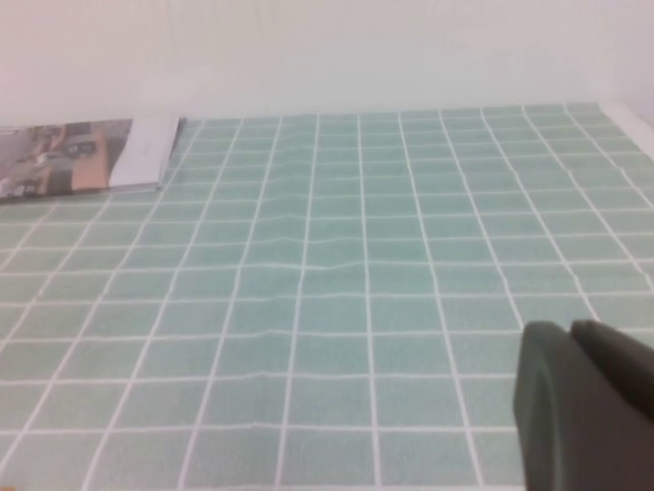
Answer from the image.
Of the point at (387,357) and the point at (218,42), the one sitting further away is the point at (218,42).
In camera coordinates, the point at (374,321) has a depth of 0.413 m.
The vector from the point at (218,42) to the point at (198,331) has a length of 0.444 m.
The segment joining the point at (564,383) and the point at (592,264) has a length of 0.405 m.
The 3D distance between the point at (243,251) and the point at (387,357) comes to 0.175 m.
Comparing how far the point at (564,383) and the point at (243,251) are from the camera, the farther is the point at (243,251).
